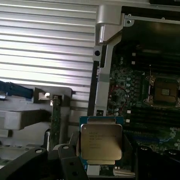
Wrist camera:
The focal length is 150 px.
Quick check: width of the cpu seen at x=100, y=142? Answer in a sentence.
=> It's about 0.039 m across.
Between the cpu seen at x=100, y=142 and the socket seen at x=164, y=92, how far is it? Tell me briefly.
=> Approximately 0.283 m.
